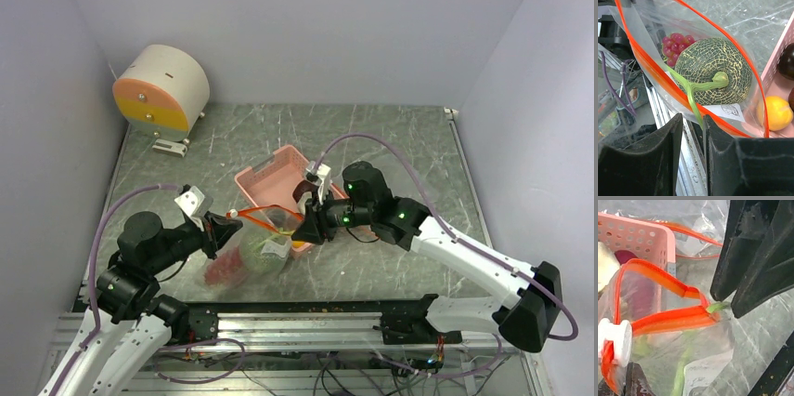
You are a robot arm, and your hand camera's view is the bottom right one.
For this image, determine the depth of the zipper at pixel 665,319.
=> around 0.176 metres
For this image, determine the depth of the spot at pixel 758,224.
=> around 0.239 metres
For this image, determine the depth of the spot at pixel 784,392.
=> around 0.487 metres
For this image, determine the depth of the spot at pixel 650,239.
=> around 0.483 metres
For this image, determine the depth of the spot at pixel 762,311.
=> around 0.561 metres
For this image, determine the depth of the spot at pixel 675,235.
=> around 0.599 metres
